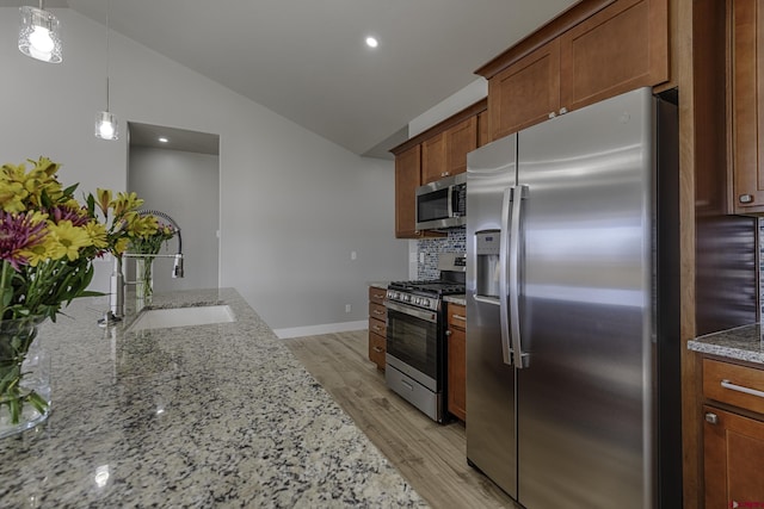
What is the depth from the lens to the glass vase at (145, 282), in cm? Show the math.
Edge pixels: (143, 256), (143, 308)
Actual size across the line of sight: about 31.0 cm
Size in pixels = 308 - 256 = 52 px
Focal length: about 360 px
Depth = focal length * actual size / size in pixels = 360 * 31.0 / 52 = 214.6 cm
